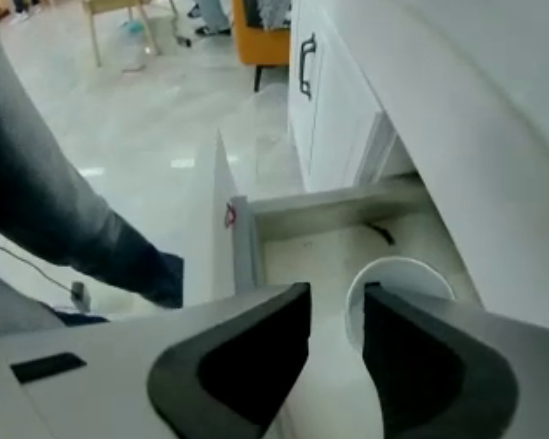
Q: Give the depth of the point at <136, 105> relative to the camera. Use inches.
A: Roughly 47.4 in from the viewpoint.
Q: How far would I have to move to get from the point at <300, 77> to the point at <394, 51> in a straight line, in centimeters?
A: I get 39.8 cm.
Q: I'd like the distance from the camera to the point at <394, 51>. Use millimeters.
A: It's about 136 mm away.
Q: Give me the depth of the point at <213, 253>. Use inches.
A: Close to 5.9 in.
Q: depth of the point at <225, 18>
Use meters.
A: Depth: 1.432 m.
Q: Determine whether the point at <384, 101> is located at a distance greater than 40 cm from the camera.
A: nope
